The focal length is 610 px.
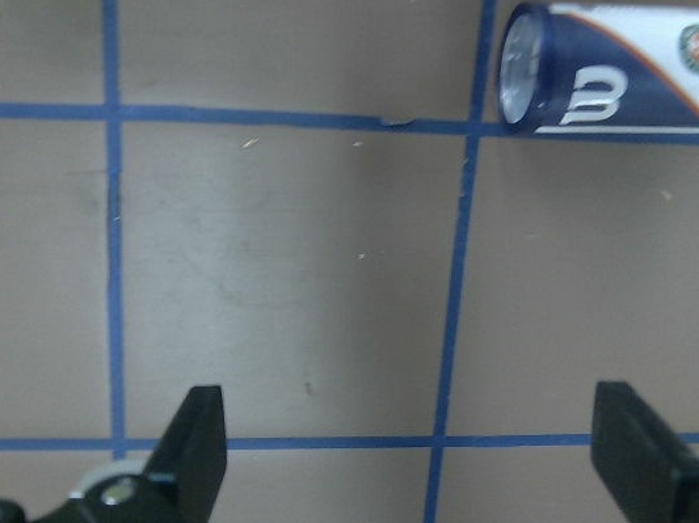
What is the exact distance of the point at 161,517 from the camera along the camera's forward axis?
3.60 inches

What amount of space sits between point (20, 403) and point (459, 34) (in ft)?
1.23

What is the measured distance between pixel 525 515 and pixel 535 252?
212 millimetres

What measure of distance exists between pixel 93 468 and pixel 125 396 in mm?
55

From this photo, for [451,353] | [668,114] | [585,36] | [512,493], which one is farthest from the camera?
[512,493]

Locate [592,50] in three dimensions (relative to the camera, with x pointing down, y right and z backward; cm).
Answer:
(-11.7, 13.4, -33.3)

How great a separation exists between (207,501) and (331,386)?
1.026ft

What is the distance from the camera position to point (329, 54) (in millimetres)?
386

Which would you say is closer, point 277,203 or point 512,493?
point 277,203

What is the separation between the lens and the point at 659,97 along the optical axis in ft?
1.15

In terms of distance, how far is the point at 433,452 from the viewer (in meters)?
0.46

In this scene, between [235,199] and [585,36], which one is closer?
[585,36]

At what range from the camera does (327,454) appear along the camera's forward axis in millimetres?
443

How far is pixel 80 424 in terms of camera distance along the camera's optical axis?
40.6 cm

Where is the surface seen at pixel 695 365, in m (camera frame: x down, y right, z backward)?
(0.082, 0.273, -0.477)

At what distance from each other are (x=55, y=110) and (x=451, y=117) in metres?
0.25

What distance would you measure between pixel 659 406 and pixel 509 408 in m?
0.12

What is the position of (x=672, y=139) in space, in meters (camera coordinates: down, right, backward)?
(-0.089, 0.235, -0.439)

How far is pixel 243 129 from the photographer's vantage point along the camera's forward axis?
15.21 inches

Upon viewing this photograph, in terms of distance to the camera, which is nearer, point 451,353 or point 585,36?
point 585,36

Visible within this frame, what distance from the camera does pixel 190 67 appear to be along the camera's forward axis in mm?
374

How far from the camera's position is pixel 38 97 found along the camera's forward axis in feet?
1.19

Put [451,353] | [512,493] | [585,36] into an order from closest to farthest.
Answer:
[585,36], [451,353], [512,493]
